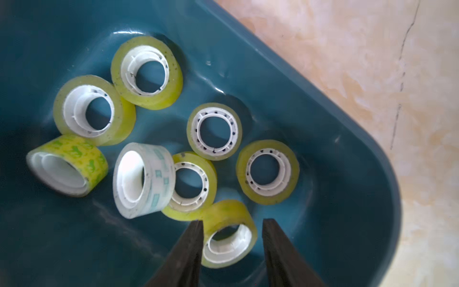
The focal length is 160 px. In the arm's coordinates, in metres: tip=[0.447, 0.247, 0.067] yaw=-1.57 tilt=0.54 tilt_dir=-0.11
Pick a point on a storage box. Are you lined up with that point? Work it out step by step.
Storage box: at (322, 119)
Going straight down, the gripper lands at: (228, 222)
Gap right in the image ~ 0.053 m
Gap up in the image ~ 0.064 m
Image right, in the arm's axes = (cos(yaw), sin(yaw)) = (cos(-1.57), sin(-1.57)) = (0.001, -1.000)
Image up, in the arm's axes = (-sin(yaw), cos(yaw)) = (1.000, 0.001)
Move = gap right * image right + gap up * image up = 0.053 * (0.001, -1.000) + 0.064 * (1.000, 0.001) = (0.064, -0.053) m
Target = tip + move = (0.447, 0.247) + (0.064, -0.053) = (0.511, 0.194) m
Distance to move = sqrt(0.064**2 + (-0.053)**2) = 0.083 m
Lined up (within 0.02 m)? 0.083 >= 0.02, so no
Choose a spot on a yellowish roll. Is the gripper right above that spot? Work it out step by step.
Yellowish roll: at (229, 211)
Going straight down, the gripper lands at: (228, 222)
Gap right in the image ~ 0.001 m
Gap up in the image ~ 0.007 m
Image right, in the arm's axes = (cos(yaw), sin(yaw)) = (cos(-1.57), sin(-1.57)) = (0.001, -1.000)
Image up, in the arm's axes = (-sin(yaw), cos(yaw)) = (1.000, 0.001)
Move = gap right * image right + gap up * image up = 0.001 * (0.001, -1.000) + 0.007 * (1.000, 0.001) = (0.007, -0.001) m
Target = tip + move = (0.447, 0.247) + (0.007, -0.001) = (0.454, 0.246) m
Distance to move = sqrt(0.007**2 + (-0.001)**2) = 0.007 m
Lined up (within 0.02 m)? 0.007 < 0.02, so yes
